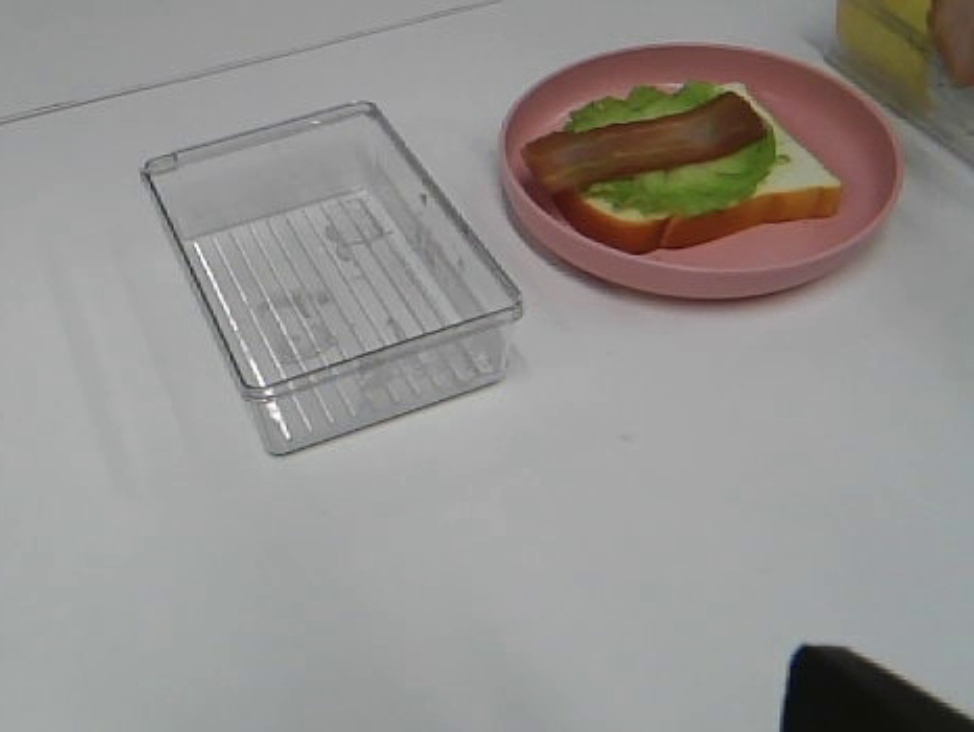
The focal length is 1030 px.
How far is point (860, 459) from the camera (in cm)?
45.3
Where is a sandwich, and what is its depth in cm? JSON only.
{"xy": [653, 168], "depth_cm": 54.8}
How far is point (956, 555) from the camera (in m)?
0.418
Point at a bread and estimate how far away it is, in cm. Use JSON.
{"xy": [797, 189], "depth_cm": 53.9}
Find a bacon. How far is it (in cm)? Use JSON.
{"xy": [717, 126], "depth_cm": 55.6}
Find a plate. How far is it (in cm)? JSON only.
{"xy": [763, 260], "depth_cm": 53.4}
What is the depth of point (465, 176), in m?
0.605
